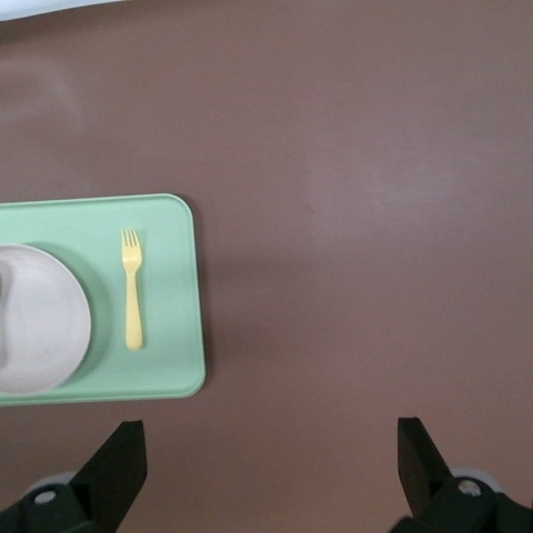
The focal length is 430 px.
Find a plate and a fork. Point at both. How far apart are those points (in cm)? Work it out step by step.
Plate: at (39, 321), depth ≈ 56.3 cm
Fork: at (131, 241), depth ≈ 55.2 cm
Difference across the image ≈ 16.5 cm
Depth difference = 56.3 - 55.2 = 1.1 cm
Straight-line distance = √(difference across the image² + depth difference²) = √(16.5² + 1.1²) = 16.5 cm
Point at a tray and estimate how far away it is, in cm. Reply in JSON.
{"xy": [77, 230], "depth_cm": 55.2}
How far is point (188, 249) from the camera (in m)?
0.552
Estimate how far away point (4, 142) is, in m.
0.548
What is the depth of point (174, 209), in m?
0.547
